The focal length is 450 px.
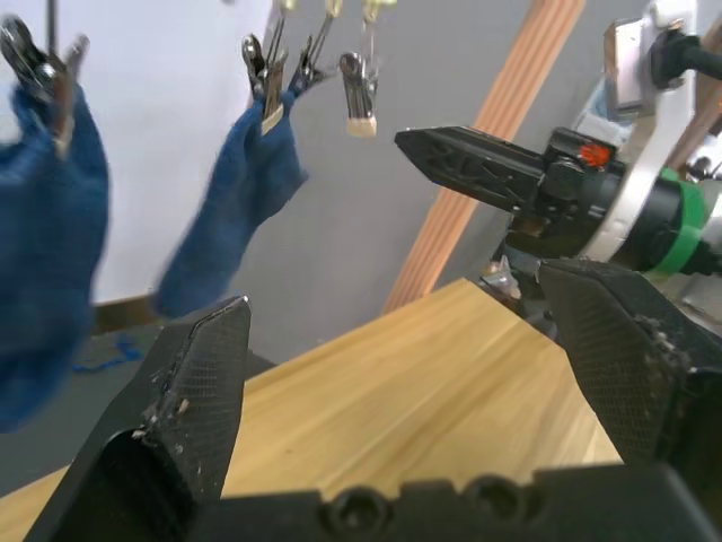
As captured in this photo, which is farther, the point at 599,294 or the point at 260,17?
the point at 260,17

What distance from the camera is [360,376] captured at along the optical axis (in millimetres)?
386

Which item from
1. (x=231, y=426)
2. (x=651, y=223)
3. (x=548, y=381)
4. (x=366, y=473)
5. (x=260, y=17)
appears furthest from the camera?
(x=260, y=17)

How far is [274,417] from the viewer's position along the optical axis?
31.4 centimetres

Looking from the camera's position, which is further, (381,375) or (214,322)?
(381,375)

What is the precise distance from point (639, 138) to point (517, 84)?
28.6 centimetres

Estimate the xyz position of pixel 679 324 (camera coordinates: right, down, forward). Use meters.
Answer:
(0.048, 0.009, 0.067)

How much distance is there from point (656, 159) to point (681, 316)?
0.471ft

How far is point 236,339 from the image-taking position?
0.314ft

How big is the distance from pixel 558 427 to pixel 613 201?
31.4 centimetres

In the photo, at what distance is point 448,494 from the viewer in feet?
0.167

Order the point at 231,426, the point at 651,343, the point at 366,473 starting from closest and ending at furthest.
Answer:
the point at 651,343
the point at 231,426
the point at 366,473

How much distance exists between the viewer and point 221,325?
88 mm

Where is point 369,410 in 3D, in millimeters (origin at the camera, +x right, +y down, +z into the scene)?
(2, 114, 357)

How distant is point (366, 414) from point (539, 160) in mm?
234

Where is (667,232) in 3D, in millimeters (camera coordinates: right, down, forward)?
(131, -16, 194)

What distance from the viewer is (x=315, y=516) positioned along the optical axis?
50 mm

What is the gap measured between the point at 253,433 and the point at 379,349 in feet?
0.537

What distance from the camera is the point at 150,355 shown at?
0.074m

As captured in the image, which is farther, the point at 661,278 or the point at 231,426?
the point at 661,278

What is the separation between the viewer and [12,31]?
0.487 ft

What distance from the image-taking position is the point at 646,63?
168 millimetres

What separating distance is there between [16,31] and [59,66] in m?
0.014
